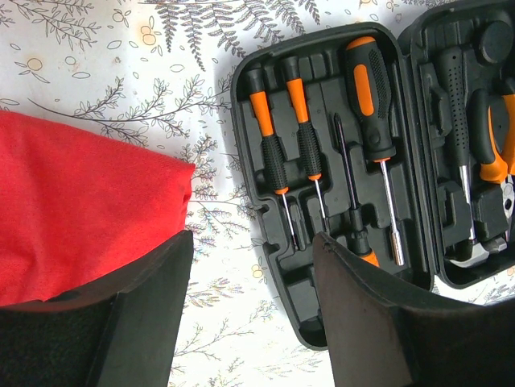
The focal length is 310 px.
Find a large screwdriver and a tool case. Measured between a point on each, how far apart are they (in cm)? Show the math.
Large screwdriver: at (367, 76), depth ≈ 23.7 cm
Tool case: at (433, 214), depth ≈ 27.9 cm
Offset across the image ≈ 12.9 cm
Depth offset = 27.9 - 23.7 = 4.2 cm
Straight-line distance = √(offset across the image² + depth offset²) = √(12.9² + 4.2²) = 13.6 cm
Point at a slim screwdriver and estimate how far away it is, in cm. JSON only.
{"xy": [308, 141], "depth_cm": 24.2}
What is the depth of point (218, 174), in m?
0.255
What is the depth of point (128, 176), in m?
0.214
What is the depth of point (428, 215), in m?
0.279
